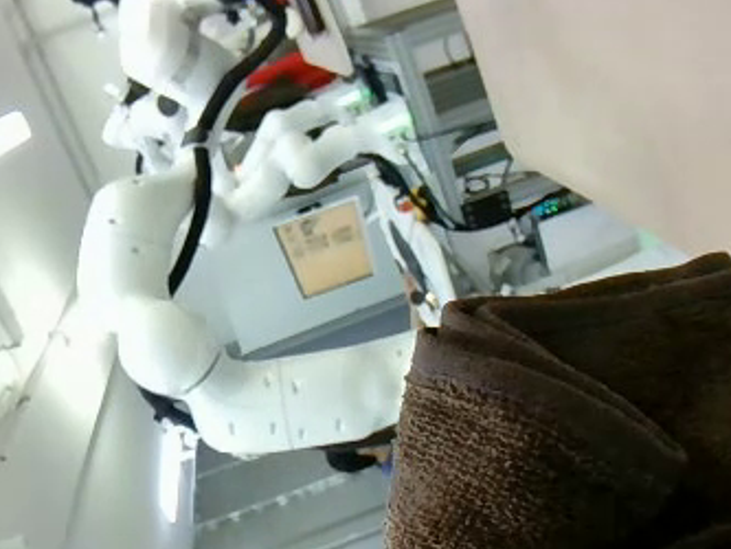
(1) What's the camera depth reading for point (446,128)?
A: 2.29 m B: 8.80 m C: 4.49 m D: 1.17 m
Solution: A: 2.29 m
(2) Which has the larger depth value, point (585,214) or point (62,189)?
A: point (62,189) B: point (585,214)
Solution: A: point (62,189)
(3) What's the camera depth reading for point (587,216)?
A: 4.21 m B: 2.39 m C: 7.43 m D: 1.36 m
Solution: B: 2.39 m
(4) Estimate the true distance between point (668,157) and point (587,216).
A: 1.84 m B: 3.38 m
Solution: A: 1.84 m
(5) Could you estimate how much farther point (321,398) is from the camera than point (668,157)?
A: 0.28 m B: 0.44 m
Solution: A: 0.28 m
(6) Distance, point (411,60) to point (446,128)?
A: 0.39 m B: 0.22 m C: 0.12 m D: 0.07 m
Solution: B: 0.22 m
